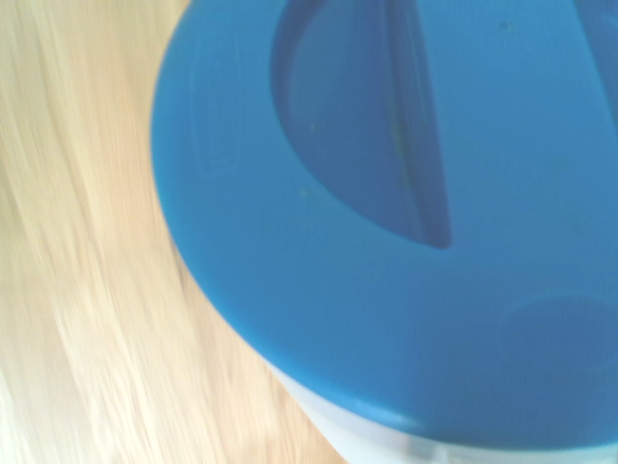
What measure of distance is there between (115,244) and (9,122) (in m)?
0.126

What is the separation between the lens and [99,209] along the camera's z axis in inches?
19.62

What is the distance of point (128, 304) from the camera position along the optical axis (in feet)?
1.699

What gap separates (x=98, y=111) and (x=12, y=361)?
0.227m

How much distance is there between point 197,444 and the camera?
21.70 inches

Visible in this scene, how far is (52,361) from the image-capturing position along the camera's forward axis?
0.516 meters

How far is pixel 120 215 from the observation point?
0.501m

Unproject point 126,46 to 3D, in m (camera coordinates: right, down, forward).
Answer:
(-0.147, -0.145, 0.473)

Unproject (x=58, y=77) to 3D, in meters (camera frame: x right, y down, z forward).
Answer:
(-0.200, -0.119, 0.471)

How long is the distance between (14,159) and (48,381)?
195 mm

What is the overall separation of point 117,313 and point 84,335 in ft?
0.112

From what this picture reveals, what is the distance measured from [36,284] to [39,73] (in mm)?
174

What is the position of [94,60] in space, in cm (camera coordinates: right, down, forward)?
(-17.2, -13.4, 47.2)

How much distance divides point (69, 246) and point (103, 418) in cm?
16.0

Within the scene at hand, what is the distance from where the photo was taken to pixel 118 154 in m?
0.491

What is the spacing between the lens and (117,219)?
50.2 centimetres

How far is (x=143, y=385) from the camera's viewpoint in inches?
21.02

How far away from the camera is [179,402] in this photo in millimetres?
540
